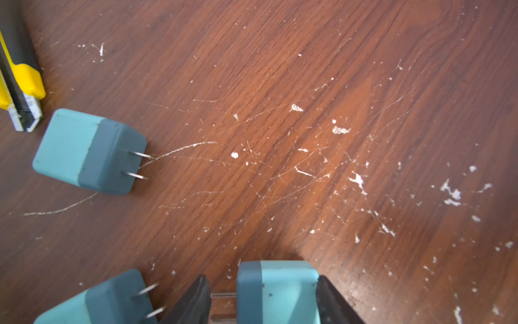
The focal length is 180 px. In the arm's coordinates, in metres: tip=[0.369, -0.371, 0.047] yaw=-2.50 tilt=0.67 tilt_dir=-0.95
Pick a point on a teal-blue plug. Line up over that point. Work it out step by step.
Teal-blue plug: pixel (277, 292)
Where the gripper would land: (259, 279)
Error right in the picture ≈ 0.009 m
Error up in the picture ≈ -0.006 m
Picture right, in the arm's axes = (cos(yaw), sin(yaw)) = (cos(-2.50), sin(-2.50)) = (-0.801, -0.598)
Picture up, in the arm's axes = (-sin(yaw), cos(yaw)) = (0.598, -0.801)
Move = error right × picture right + error up × picture up = 0.009 × (-0.801, -0.598) + (-0.006) × (0.598, -0.801) = (-0.011, -0.001) m
Target = tip + move = (0.369, -0.371) + (-0.011, -0.001) = (0.358, -0.372) m
Length of the move = √((-0.011)² + (-0.001)²) = 0.011 m
Already lined up (within 0.02 m)? 0.011 < 0.02, so yes
